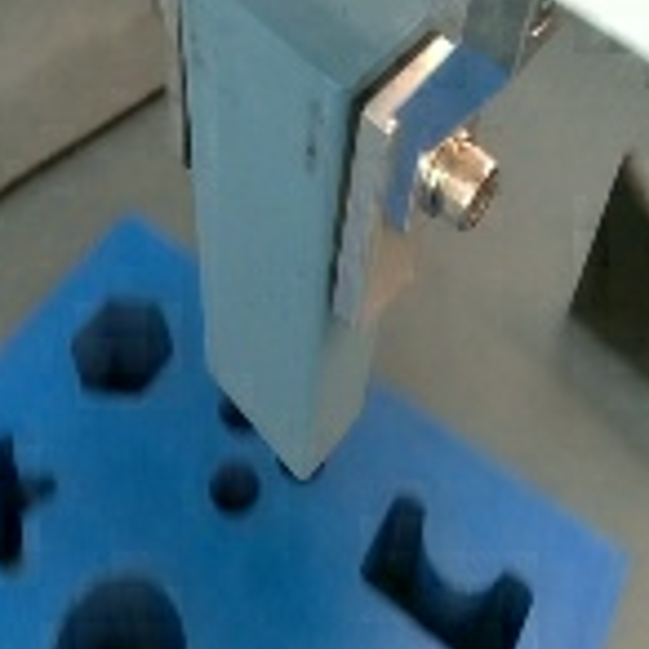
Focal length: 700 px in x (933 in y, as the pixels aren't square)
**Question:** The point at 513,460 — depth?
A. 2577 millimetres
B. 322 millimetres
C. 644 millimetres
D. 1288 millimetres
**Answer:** B

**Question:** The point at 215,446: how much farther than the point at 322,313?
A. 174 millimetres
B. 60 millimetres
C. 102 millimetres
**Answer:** C

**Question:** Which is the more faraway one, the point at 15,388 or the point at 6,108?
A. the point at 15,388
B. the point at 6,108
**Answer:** B

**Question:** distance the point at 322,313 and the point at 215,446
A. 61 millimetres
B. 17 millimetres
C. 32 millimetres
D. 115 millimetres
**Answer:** D

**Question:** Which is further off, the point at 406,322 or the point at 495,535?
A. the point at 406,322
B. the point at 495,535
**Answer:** A

